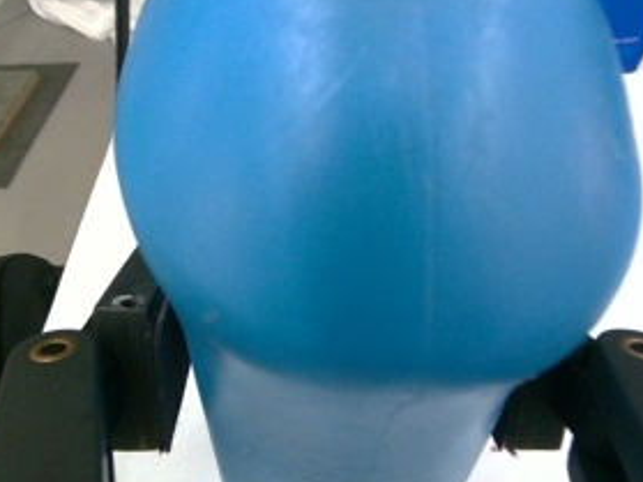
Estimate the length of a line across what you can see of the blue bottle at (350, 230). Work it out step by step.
Actual size ≈ 5.8 cm
Edges: (137, 230), (637, 230)
Apparent size = 637 - 137 = 500 px
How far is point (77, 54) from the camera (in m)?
1.748
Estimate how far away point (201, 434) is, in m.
0.221
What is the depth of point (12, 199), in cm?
129.9
